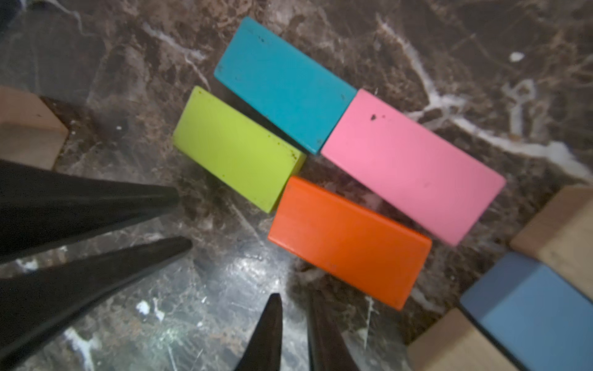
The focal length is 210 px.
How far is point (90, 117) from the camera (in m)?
0.134
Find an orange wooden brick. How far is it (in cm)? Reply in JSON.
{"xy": [365, 249], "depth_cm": 8.3}
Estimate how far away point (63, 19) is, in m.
0.137
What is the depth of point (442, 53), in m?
0.088
